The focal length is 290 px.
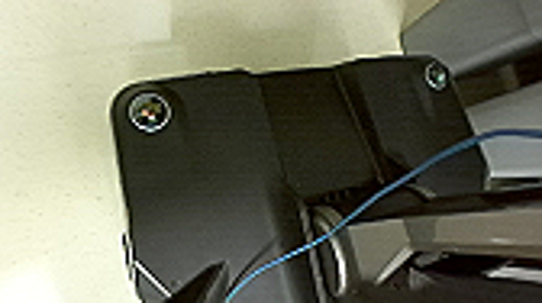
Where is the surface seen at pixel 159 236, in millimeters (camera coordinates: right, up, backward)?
(-149, -115, -392)

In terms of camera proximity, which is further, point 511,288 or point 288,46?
point 288,46

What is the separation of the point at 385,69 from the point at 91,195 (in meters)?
0.66

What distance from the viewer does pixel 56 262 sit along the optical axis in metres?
0.59

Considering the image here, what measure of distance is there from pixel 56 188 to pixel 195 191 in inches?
15.75

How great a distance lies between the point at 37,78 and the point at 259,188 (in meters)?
0.58

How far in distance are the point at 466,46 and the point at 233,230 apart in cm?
77.0

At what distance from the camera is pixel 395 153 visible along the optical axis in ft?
1.68

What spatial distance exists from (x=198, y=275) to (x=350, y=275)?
11.08 inches

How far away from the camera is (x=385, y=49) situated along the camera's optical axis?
93.6 cm

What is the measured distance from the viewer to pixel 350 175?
0.50 metres

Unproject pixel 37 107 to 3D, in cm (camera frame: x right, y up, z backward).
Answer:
(-50.3, 9.4, -63.0)

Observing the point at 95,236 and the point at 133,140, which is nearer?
the point at 133,140

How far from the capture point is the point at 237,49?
785mm

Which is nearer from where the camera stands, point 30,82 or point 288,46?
point 30,82

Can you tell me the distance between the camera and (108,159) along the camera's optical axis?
25.61 inches

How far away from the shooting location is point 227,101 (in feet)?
1.49

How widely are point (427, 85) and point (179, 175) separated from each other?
19.47 inches

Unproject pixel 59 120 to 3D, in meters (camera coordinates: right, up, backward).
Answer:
(-0.460, 0.067, -0.638)

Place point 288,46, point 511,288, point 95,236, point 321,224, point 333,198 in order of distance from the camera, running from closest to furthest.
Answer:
point 511,288, point 321,224, point 333,198, point 95,236, point 288,46

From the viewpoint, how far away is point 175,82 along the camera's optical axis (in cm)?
44.3

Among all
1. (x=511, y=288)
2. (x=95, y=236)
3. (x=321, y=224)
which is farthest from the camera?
(x=95, y=236)

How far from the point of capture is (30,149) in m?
0.61
